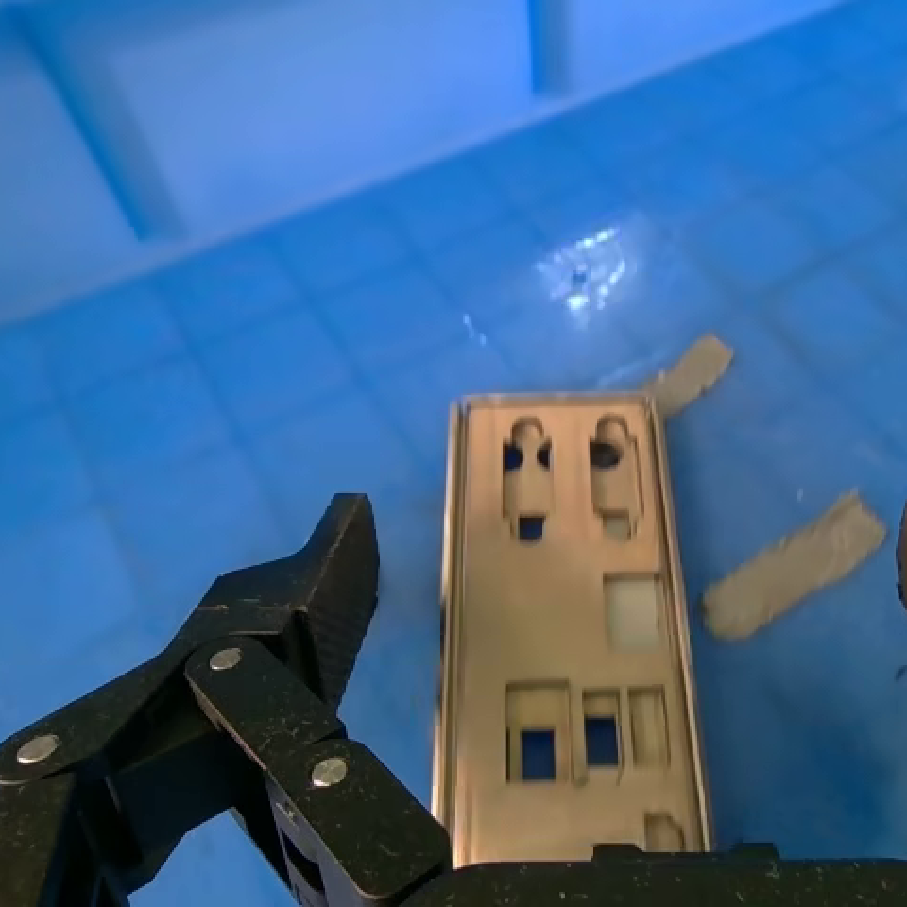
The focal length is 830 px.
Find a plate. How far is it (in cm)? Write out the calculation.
Pixel: (569, 624)
Endpoints: (443, 631), (686, 619)
Size in pixels = √((686 - 443)² + (631 - 619)²) = 243 px
Real size ≈ 4.5 cm
Depth = focal length × real size / size in pixels = 830 × 4.5 / 243 = 15.4 cm
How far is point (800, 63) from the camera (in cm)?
27.0
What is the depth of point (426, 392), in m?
0.189
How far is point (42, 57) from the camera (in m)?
0.165
